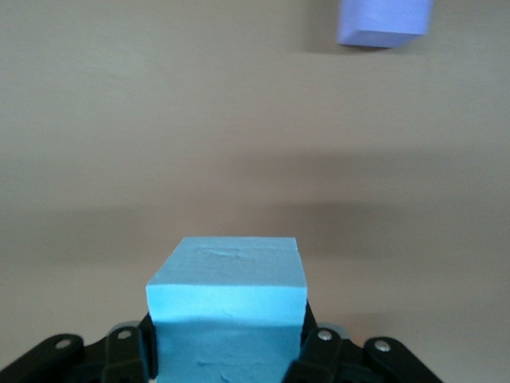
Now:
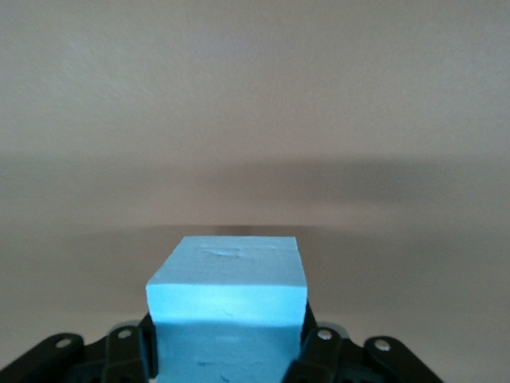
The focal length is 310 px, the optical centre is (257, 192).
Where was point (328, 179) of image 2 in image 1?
[416, 161]
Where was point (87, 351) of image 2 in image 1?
on the gripper
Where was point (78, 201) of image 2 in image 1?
[265, 179]
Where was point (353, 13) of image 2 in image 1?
[435, 64]
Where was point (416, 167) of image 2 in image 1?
[467, 152]
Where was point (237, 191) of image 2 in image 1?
[362, 170]
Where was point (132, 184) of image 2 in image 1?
[299, 167]
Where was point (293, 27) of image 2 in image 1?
[400, 73]
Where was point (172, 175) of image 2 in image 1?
[324, 161]
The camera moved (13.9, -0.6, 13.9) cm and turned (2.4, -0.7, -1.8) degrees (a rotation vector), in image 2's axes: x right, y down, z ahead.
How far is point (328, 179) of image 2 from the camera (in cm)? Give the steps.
In image 1: (416, 161)
Lens distortion: small
With the camera's turn undone = (416, 161) rotated by (-2.4, 0.7, 1.8) degrees = (421, 179)
Shift in x = 421 - 328 = 93 px
Pixels from centre = 421 - 257 = 164 px
Depth = (focal length · move right - pixels from centre · move ahead) / shift = (310 · 13.9 - 164 · 13.9) / 93 = (4309 - 2279.6) / 93 = 2029.4 / 93 = 21.8 cm
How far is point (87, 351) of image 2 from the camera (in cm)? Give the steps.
In image 1: it moves with the camera, so can't triangulate
Depth by eye ≈ 11.0 cm
